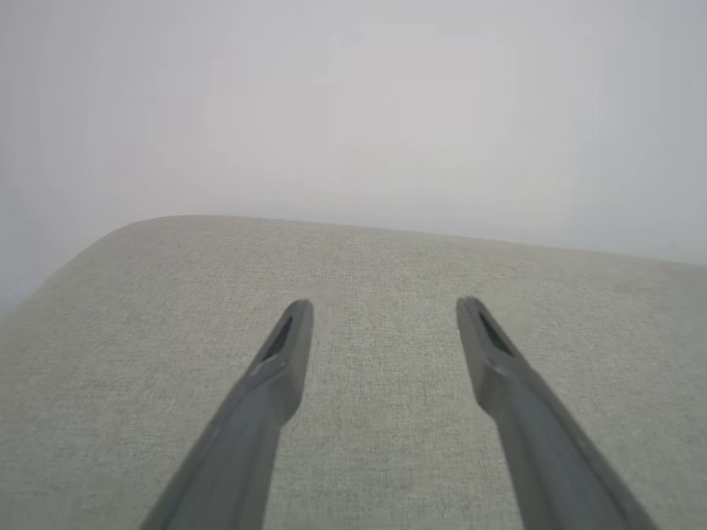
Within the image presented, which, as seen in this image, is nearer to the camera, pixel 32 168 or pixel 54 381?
pixel 54 381

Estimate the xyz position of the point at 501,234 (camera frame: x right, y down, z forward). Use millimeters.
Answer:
(258, -54, 611)

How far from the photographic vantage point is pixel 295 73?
1.618 feet

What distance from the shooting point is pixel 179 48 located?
1.590 feet

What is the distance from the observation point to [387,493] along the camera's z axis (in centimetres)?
18.5

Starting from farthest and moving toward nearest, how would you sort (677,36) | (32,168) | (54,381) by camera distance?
(32,168) > (677,36) > (54,381)

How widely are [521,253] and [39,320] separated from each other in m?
0.42

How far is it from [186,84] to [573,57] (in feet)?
1.75

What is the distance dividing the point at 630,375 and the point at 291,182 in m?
0.50

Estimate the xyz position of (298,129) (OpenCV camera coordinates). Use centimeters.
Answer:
(-8.2, -20.1, 53.7)

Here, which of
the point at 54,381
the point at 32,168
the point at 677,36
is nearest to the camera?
the point at 54,381

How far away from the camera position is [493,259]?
348 millimetres

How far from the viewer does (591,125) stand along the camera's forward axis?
1.649 feet

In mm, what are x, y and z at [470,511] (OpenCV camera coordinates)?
(58, 123, 177)

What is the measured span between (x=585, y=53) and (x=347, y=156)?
0.36m

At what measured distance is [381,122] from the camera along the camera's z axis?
52.2 cm

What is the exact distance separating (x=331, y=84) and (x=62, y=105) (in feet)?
1.27

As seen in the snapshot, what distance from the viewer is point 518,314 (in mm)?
282

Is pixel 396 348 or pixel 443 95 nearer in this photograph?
pixel 396 348

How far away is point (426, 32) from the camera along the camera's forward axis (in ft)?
1.46

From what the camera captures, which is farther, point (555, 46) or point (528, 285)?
point (555, 46)

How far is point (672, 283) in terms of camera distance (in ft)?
1.08
